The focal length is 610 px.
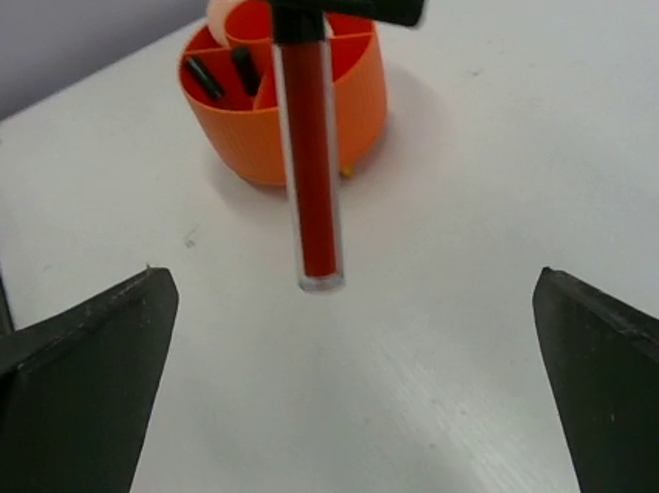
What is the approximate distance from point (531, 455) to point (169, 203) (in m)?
0.32

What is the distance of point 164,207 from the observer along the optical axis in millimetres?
491

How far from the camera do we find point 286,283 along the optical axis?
423 millimetres

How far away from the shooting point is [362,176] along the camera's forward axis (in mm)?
465

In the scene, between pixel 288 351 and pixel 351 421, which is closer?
pixel 351 421

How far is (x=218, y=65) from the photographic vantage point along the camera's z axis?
44.1cm

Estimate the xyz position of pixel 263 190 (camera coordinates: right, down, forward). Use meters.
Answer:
(-0.051, -0.044, 0.478)

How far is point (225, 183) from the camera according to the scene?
49.3cm

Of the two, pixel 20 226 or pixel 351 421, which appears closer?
pixel 351 421

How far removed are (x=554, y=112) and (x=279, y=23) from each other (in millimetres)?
379

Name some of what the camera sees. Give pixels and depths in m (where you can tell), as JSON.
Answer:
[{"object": "clear lip-gloss tube", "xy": [313, 153]}, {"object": "round orange divided tub", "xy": [256, 141], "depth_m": 0.416}, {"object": "pale pink puff", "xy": [217, 19], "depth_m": 0.454}]

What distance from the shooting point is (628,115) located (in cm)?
44.2

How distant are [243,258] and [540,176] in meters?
0.22

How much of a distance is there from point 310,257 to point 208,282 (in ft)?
0.94

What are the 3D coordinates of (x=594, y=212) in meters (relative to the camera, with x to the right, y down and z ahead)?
(0.177, -0.023, 0.400)

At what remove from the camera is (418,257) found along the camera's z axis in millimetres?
411

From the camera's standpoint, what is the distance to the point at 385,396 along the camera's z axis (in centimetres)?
36.0

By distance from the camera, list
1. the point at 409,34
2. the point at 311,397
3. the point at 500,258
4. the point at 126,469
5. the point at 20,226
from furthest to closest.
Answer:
the point at 409,34 → the point at 20,226 → the point at 500,258 → the point at 311,397 → the point at 126,469
